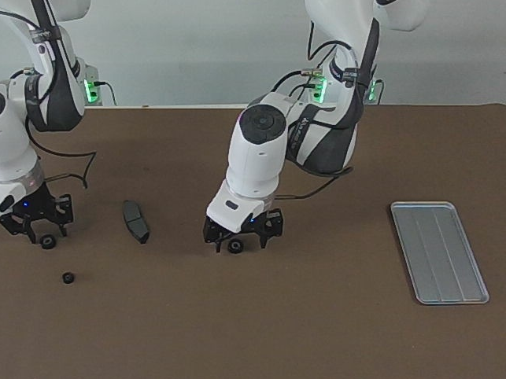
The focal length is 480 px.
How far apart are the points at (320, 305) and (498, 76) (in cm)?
166.2
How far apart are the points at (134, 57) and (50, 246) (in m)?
1.095
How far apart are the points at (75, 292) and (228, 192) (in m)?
0.379
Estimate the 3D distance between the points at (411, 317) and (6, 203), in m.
0.767
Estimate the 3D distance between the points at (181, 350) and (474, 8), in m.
1.670
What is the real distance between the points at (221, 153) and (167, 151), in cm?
13.0
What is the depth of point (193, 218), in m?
1.045
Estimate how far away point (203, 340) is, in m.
0.887
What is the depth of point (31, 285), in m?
0.945
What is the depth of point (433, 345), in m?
0.889
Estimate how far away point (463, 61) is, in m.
1.956
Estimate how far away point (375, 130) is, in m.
1.203
